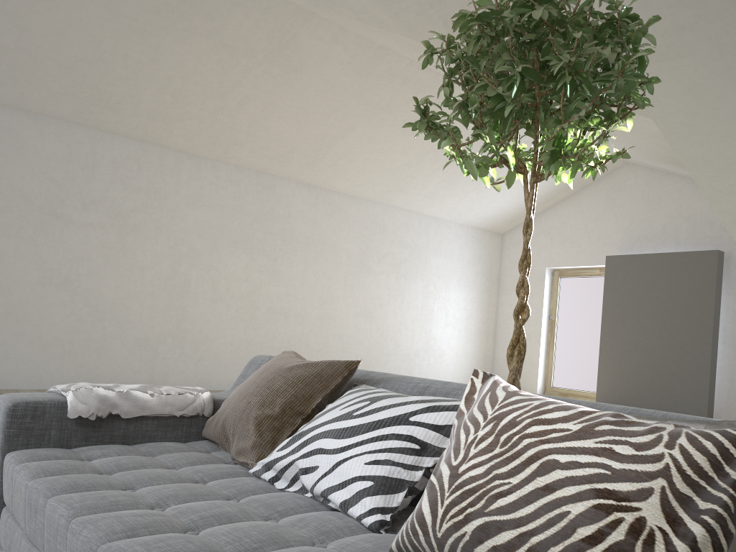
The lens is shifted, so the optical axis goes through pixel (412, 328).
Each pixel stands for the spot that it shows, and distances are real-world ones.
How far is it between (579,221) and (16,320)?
7.74 metres

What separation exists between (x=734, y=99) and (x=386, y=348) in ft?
19.3

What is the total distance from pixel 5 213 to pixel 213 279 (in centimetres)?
222

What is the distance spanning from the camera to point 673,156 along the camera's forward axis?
280 inches

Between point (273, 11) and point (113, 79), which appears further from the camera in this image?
point (113, 79)

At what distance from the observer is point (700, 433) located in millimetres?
882

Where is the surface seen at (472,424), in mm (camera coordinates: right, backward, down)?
(104, -1102, 165)

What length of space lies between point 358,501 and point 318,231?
7.66m

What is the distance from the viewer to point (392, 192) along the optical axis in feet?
30.1

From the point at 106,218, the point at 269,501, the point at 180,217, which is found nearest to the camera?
the point at 269,501

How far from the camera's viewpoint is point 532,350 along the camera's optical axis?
10.6 m

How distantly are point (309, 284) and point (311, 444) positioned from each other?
727 centimetres

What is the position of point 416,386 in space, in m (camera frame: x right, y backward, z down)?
(0.01, -1.74, 0.16)

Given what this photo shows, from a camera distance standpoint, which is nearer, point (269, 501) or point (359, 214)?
point (269, 501)

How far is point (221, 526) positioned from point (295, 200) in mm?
7589

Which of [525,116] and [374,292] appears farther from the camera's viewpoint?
[374,292]

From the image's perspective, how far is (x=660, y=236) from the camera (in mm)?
9071

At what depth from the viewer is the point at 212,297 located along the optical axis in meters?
7.71

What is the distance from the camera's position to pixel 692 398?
8262mm

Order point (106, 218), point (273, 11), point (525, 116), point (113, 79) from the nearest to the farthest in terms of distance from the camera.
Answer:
1. point (525, 116)
2. point (273, 11)
3. point (113, 79)
4. point (106, 218)

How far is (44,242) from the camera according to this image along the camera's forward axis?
649cm

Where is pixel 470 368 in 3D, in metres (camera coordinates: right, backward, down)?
(0.99, -10.82, 0.67)

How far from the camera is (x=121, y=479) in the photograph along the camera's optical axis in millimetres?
1527
